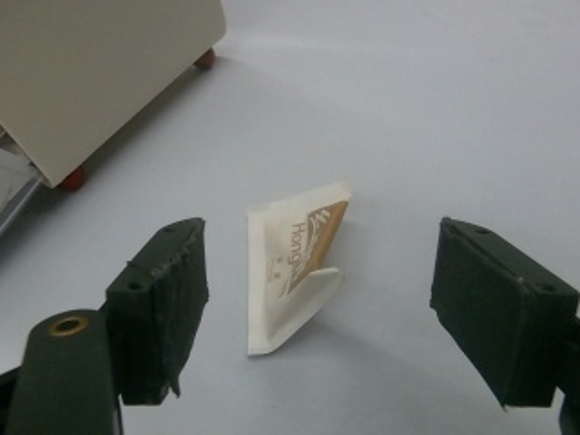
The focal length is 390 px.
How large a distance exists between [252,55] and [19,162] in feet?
0.546

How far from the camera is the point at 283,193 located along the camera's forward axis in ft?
0.635

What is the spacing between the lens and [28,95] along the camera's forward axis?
0.166m

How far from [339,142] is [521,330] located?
0.153 meters

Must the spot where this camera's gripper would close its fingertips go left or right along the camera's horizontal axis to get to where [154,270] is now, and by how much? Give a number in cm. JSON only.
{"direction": "left", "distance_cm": 3.3}

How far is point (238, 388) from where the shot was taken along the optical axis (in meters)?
0.139

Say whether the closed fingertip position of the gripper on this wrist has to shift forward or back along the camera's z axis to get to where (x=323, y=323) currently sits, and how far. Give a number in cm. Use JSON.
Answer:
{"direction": "forward", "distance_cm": 3.7}

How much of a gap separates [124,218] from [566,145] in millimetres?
220

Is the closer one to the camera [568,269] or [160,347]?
[160,347]

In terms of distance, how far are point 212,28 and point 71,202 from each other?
13.9 cm

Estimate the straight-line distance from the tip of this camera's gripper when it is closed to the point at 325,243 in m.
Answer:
0.034

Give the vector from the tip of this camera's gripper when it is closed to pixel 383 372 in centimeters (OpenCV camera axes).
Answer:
(2.5, 4.5, 2.4)

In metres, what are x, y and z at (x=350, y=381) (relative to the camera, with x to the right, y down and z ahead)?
(0.021, 0.057, 0.136)

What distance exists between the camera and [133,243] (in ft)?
0.606

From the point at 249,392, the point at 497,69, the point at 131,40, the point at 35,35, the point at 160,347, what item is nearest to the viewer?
the point at 160,347

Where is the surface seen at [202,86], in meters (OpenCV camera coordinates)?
(-0.059, -0.088, 0.261)

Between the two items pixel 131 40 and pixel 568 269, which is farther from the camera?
pixel 131 40

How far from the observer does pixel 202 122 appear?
236 millimetres

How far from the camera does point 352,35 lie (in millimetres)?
278

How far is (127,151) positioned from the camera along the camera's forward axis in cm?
22.8

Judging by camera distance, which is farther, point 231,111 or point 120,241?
point 231,111

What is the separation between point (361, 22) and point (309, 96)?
9.3cm

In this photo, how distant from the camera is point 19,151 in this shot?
176 millimetres

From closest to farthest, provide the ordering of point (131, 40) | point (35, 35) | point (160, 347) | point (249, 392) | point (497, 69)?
point (160, 347) → point (249, 392) → point (35, 35) → point (131, 40) → point (497, 69)

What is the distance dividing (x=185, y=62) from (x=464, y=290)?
0.707ft

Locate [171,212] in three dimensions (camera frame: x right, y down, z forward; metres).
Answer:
(-0.059, -0.002, 0.194)

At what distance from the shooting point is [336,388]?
0.135m
